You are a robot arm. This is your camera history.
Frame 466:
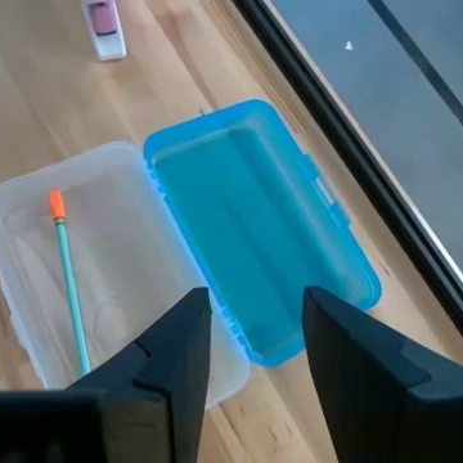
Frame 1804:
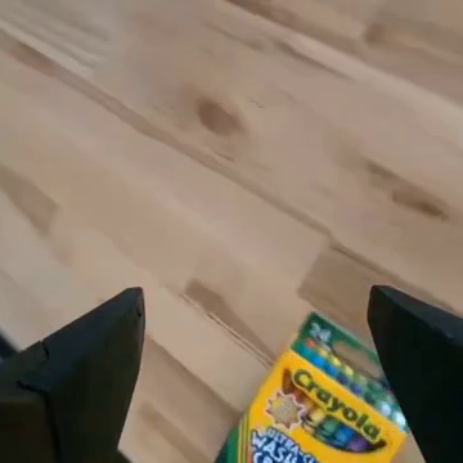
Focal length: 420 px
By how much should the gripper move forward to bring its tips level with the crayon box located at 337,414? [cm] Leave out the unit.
7.7
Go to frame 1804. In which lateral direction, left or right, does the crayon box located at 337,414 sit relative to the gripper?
right
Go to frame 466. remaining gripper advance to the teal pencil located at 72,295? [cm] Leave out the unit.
19.1
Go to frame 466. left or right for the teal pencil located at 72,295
left
